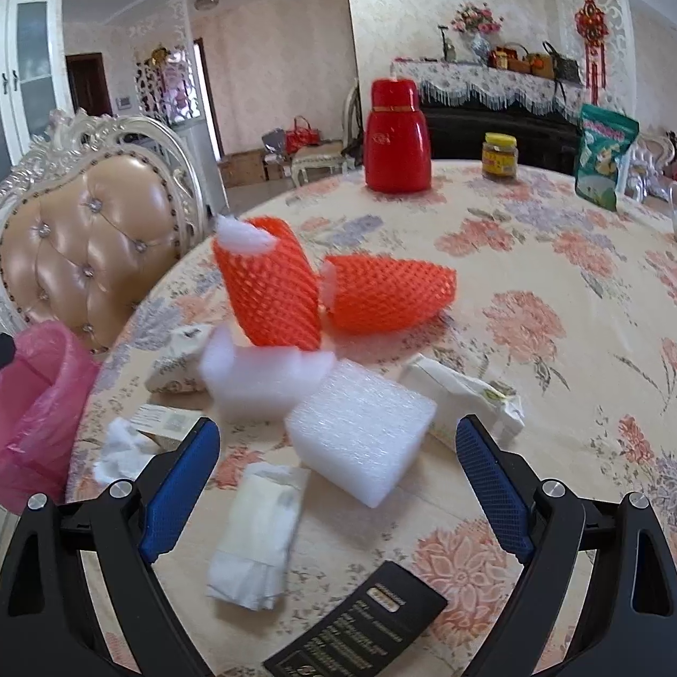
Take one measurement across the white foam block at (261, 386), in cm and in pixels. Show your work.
True size: about 5.8 cm
Endpoints: (253, 419), (271, 347)
Size in pixels = sqrt((271 - 253)^2 + (419 - 347)^2) = 74 px
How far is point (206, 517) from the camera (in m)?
0.186
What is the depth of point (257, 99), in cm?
317.9
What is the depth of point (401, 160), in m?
0.556
